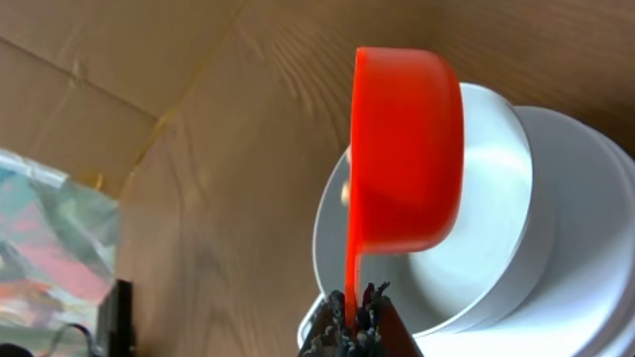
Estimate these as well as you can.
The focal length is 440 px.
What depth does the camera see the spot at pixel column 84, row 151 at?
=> About 931 millimetres
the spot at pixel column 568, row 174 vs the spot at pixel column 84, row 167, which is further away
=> The spot at pixel column 84, row 167
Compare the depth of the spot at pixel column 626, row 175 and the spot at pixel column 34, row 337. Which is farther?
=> The spot at pixel column 34, row 337
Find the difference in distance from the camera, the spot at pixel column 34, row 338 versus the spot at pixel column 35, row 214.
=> About 158 millimetres
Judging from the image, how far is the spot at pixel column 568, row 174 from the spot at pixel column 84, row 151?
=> About 952 millimetres
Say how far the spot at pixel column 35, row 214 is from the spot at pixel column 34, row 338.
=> About 373 millimetres
